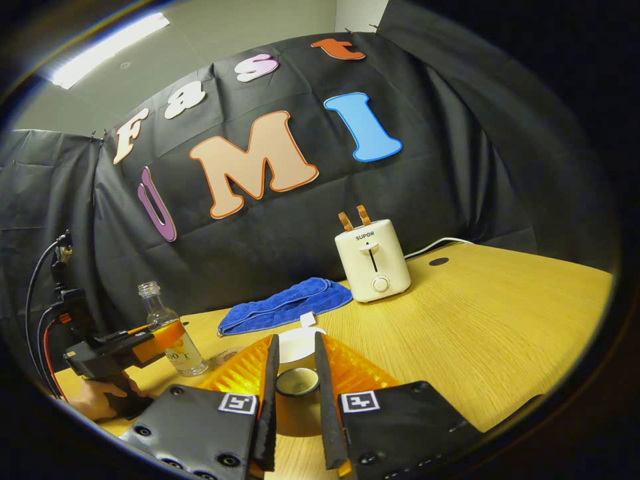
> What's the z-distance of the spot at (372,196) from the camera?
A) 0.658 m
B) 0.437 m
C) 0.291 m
A
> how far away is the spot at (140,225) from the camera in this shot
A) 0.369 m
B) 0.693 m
B
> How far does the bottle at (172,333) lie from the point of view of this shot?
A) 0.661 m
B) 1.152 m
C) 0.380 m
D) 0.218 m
D
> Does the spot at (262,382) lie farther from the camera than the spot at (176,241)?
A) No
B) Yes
A
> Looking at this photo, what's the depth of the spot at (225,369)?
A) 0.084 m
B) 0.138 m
A
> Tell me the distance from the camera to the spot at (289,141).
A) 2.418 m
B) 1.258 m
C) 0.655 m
C
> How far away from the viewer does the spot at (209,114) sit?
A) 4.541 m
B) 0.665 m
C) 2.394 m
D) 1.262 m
B
